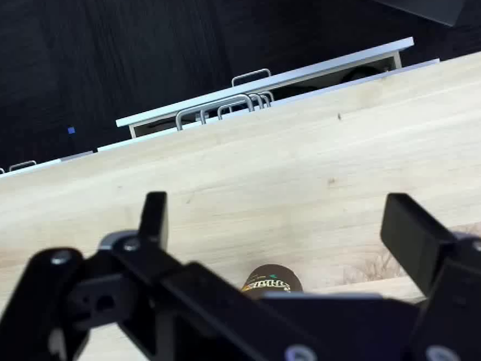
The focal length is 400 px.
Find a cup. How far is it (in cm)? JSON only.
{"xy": [267, 279], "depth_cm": 37.7}
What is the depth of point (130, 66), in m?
1.398
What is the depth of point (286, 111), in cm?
39.8
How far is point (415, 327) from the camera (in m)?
0.077
